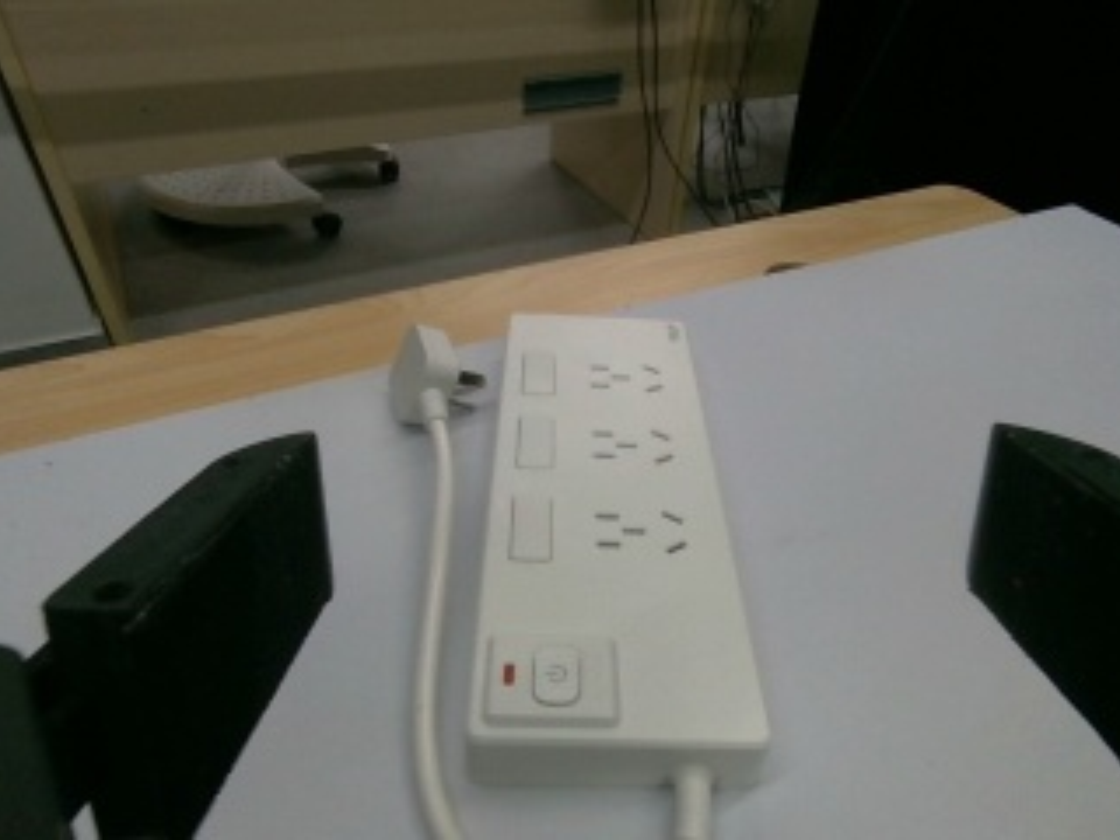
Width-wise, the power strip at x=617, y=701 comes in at 8.3cm.
